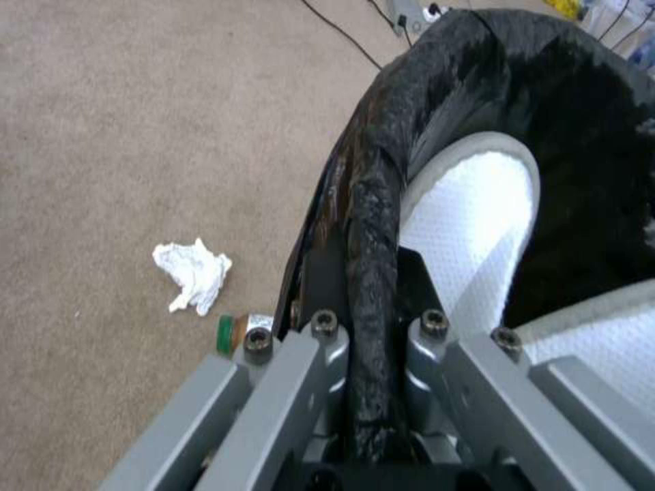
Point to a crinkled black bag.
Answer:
(437, 82)

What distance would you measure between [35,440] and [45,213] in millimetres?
276

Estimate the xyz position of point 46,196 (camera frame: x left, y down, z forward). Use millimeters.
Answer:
(455, -56, 542)

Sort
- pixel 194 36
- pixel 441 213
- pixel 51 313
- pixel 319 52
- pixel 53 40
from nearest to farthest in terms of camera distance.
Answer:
pixel 441 213 → pixel 51 313 → pixel 53 40 → pixel 194 36 → pixel 319 52

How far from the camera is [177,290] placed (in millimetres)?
520

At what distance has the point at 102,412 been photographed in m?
0.41

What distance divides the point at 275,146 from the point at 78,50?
474 mm

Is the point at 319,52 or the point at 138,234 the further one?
the point at 319,52

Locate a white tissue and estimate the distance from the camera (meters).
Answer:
(194, 274), 0.516 meters

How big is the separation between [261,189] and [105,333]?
332mm

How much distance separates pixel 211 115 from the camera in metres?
0.76

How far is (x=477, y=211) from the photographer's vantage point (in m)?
0.18

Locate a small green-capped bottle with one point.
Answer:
(235, 333)

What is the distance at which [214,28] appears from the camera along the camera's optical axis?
0.96 m

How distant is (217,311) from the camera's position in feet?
1.70

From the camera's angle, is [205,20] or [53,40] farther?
[205,20]

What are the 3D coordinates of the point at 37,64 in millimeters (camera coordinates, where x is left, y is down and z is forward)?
(599, -277, 693)

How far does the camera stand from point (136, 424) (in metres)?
0.41

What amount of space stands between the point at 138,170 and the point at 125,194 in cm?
5.2

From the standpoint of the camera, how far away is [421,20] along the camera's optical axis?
136.0 centimetres
